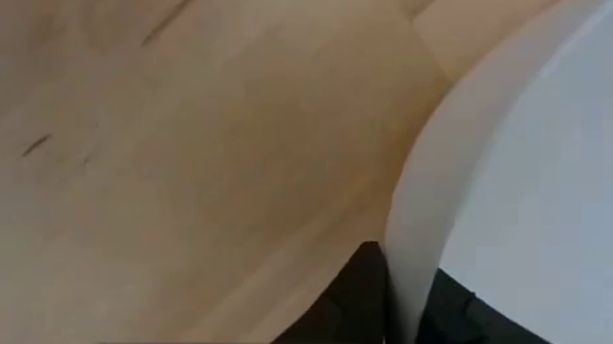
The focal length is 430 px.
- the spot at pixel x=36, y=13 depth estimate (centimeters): 10.0
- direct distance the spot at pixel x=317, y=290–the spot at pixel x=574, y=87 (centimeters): 9.5
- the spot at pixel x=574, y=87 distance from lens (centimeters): 10.9
